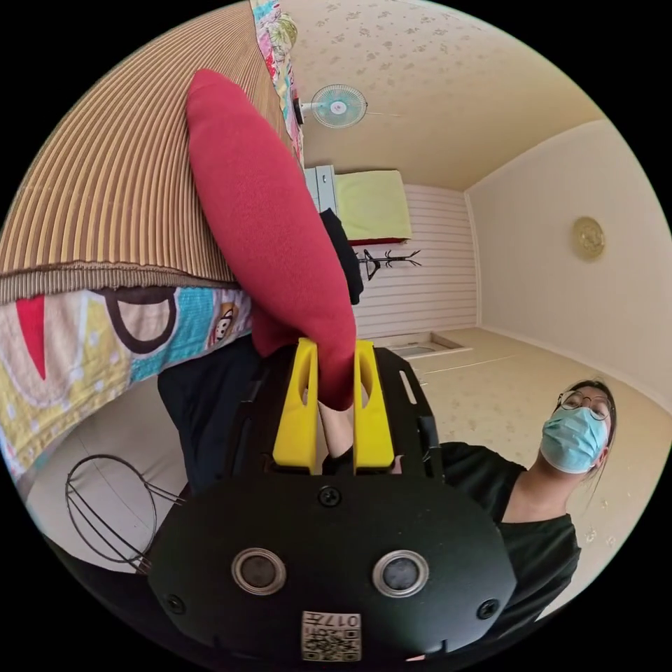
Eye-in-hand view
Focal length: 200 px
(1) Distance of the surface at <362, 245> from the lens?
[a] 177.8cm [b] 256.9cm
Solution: b
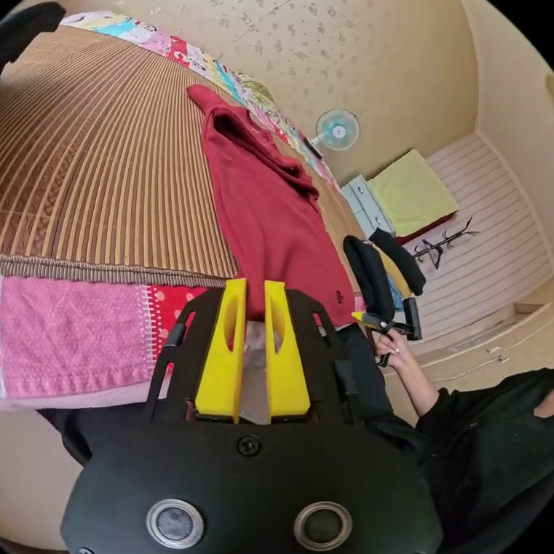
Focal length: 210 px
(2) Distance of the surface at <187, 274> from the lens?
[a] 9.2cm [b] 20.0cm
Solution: b
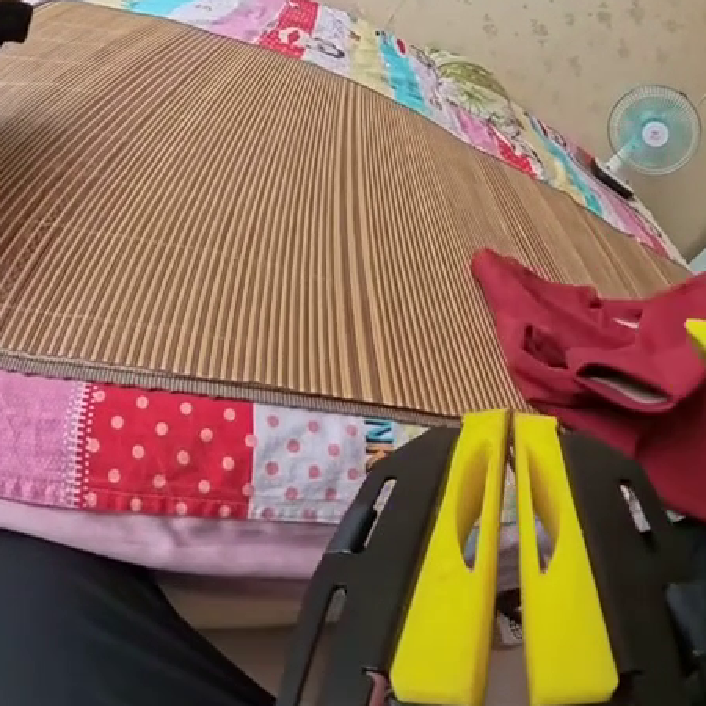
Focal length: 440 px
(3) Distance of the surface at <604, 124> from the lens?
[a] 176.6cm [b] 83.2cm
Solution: a
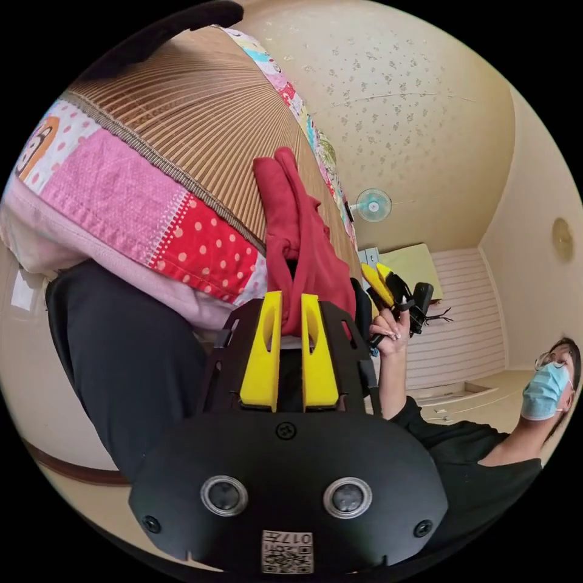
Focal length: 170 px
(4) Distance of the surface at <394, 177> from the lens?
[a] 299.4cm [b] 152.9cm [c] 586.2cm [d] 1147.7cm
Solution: b
